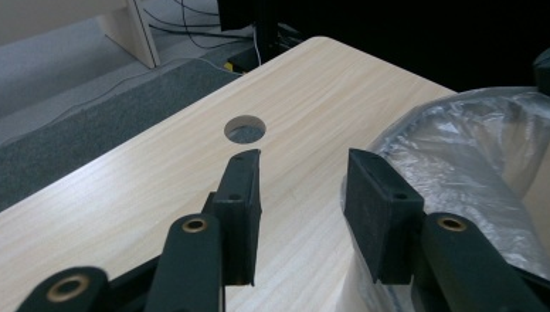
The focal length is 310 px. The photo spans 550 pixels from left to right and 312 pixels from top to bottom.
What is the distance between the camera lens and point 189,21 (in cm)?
193.5

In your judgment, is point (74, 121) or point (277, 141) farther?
point (74, 121)

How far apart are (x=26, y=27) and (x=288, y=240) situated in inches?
56.04

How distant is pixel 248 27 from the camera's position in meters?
1.894

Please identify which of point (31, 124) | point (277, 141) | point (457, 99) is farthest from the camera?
point (31, 124)

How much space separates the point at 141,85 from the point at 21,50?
2.757 feet

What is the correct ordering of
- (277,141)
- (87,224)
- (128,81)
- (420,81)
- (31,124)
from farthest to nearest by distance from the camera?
(128,81) > (31,124) > (420,81) > (277,141) > (87,224)

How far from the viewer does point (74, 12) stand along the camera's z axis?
1255 millimetres

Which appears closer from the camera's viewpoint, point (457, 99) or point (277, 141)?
point (457, 99)

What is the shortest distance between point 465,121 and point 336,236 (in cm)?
16.4

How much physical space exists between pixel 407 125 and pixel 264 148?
23.3 cm

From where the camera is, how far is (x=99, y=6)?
1309 mm

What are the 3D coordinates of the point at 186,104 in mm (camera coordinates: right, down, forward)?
(-405, -237, 1414)

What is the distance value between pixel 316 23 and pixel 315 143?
1.123m

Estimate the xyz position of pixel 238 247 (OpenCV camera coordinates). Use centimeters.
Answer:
(-0.9, 2.3, 7.7)

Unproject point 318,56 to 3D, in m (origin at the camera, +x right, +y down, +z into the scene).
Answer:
(0.069, -0.159, 0.487)

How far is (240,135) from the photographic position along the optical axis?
1.228 ft

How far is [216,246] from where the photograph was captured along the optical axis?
6.3 cm

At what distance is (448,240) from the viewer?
6.1cm

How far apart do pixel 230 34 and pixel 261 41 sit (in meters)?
0.426

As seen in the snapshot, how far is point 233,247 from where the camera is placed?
3.05 inches

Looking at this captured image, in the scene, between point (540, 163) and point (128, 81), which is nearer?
point (540, 163)

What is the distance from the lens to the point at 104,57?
5.534 ft
